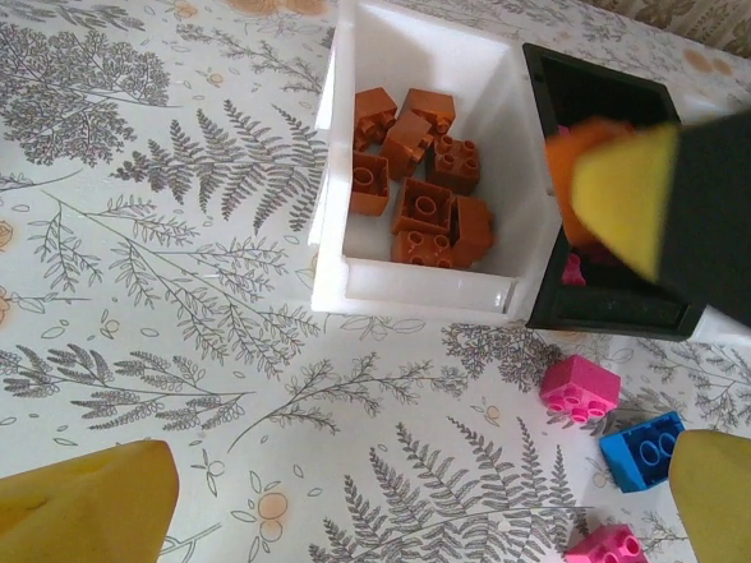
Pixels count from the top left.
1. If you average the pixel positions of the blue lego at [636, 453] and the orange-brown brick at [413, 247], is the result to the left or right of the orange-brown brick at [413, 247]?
Right
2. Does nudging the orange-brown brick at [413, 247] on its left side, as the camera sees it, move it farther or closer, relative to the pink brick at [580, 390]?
Closer
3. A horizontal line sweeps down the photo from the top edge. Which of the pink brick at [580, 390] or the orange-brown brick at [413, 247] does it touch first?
The orange-brown brick
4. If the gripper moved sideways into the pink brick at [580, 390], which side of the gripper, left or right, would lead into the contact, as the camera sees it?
Right
